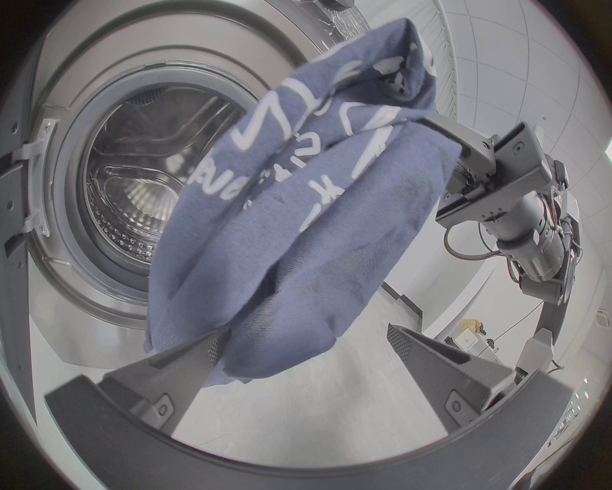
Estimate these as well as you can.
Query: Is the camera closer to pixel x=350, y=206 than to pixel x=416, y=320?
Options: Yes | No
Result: Yes
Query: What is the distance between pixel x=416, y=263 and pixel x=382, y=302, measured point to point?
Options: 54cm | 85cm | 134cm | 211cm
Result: 85cm
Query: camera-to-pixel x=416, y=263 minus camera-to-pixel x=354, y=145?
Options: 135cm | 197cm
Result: 197cm
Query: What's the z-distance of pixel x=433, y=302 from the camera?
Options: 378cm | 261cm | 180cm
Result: 180cm
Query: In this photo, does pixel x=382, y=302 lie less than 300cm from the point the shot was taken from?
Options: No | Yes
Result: Yes
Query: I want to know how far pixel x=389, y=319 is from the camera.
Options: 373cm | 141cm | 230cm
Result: 141cm
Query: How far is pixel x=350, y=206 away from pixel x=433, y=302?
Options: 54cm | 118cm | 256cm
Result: 256cm
